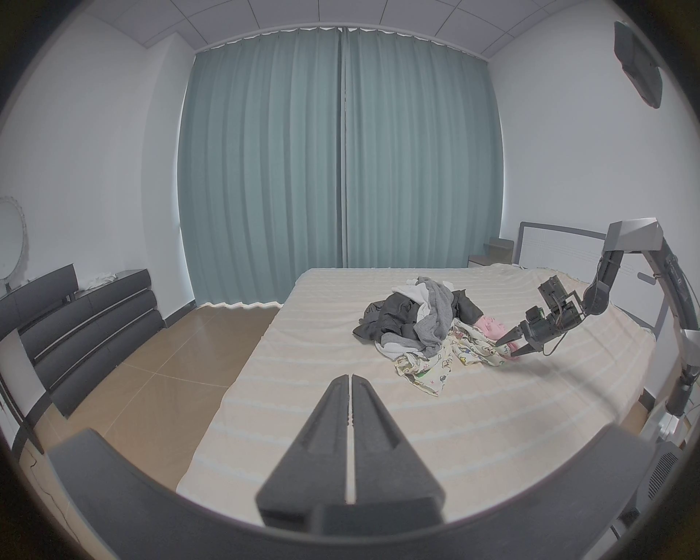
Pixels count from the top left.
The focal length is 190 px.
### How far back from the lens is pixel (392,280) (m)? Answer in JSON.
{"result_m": 1.15}

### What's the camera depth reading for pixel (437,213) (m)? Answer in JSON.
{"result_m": 1.60}

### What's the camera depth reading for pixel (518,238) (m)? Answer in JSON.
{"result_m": 1.44}

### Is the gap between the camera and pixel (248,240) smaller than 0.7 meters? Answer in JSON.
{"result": false}

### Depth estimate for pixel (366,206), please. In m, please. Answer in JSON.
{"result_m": 1.54}

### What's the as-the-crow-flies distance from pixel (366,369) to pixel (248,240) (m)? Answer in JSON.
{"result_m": 1.57}

